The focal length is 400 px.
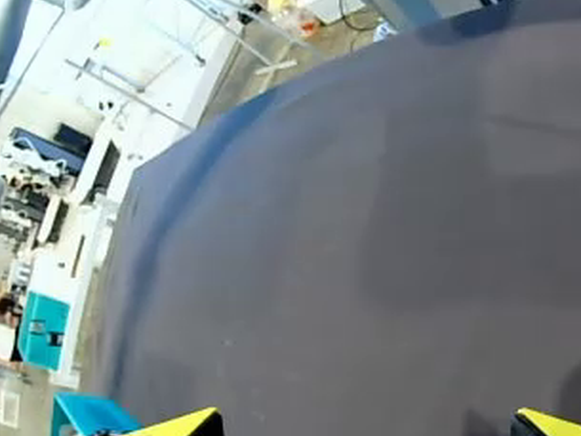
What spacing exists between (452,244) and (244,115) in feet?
1.744

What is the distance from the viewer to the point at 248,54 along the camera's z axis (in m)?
3.047

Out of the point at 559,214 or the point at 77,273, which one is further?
the point at 77,273

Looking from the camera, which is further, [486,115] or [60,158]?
[60,158]

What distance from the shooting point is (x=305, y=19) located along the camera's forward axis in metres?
2.394

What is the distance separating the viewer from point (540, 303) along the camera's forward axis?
0.265 m

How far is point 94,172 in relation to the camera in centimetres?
383.3

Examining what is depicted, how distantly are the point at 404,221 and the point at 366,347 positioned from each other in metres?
0.131

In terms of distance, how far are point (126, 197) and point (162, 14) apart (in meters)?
2.769

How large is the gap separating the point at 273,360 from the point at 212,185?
38.5 centimetres

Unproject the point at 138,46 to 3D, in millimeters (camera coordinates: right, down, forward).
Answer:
(-1608, -1747, 3651)

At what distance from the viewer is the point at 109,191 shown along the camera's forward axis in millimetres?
3871

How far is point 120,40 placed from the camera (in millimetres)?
3450

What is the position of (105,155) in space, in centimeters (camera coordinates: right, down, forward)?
(-203.8, -71.6, 405.7)

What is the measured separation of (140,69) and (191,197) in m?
3.963

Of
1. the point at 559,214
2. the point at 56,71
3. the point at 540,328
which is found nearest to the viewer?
the point at 540,328

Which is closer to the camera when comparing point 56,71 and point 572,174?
point 572,174

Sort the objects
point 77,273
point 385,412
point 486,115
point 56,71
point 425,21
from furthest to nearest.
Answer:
point 56,71, point 77,273, point 425,21, point 486,115, point 385,412

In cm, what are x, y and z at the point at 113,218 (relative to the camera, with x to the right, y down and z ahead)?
(-81.3, -1.8, 171.9)

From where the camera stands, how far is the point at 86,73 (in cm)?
367.2

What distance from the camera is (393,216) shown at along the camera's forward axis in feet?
1.340

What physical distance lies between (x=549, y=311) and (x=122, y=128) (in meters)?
4.309

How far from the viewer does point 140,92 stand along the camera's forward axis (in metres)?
4.535
